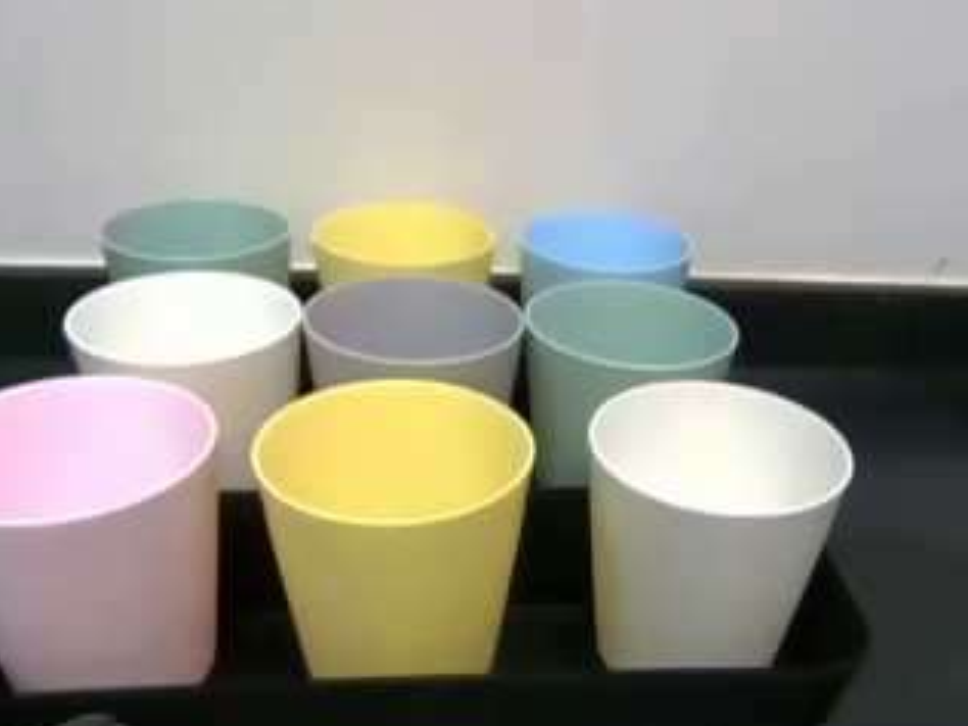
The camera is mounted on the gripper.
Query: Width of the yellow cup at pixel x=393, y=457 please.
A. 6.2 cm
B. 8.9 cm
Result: A
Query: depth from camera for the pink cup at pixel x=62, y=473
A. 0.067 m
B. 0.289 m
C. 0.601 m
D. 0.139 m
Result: B
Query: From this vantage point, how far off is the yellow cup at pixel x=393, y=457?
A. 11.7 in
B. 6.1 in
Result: A
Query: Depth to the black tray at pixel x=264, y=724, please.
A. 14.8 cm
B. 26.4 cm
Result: B
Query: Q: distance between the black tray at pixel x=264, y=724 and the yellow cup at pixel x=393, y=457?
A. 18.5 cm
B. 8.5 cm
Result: B
